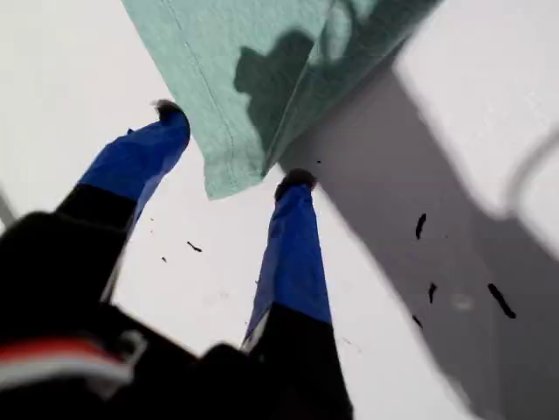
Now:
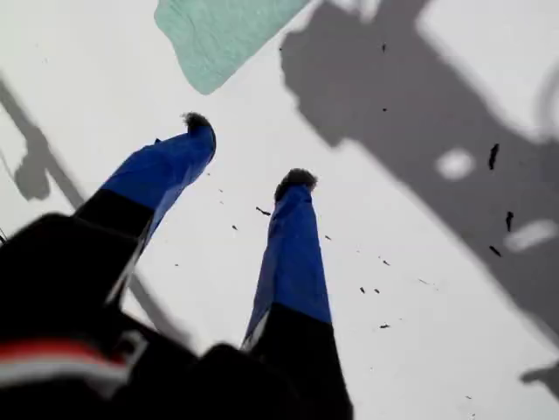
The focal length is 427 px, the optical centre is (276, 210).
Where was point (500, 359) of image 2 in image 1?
out of view
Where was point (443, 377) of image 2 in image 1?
out of view
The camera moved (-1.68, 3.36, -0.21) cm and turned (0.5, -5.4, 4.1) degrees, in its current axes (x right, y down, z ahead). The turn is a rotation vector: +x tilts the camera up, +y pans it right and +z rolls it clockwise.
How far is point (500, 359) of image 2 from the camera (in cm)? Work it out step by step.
Same point in image 1: out of view, so can't triangulate
Depth ≈ 20.1 cm
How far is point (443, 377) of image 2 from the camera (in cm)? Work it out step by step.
Same point in image 1: out of view, so can't triangulate
Depth ≈ 22.7 cm
